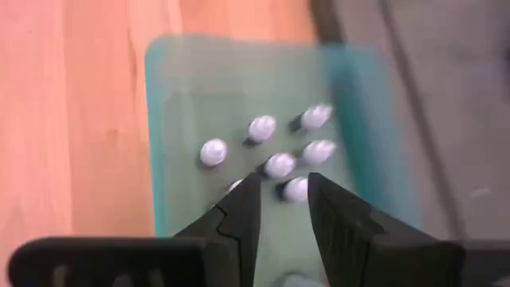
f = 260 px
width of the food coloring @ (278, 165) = 18 mm.
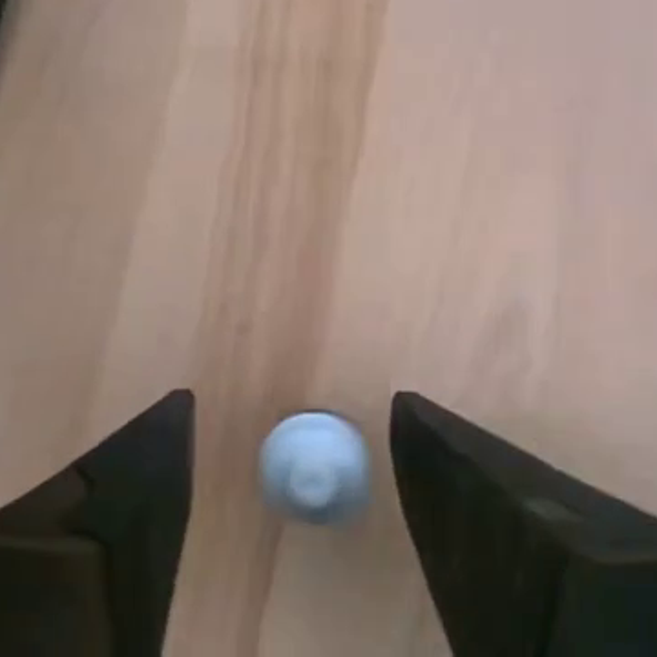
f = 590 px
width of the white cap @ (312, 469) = 18 mm.
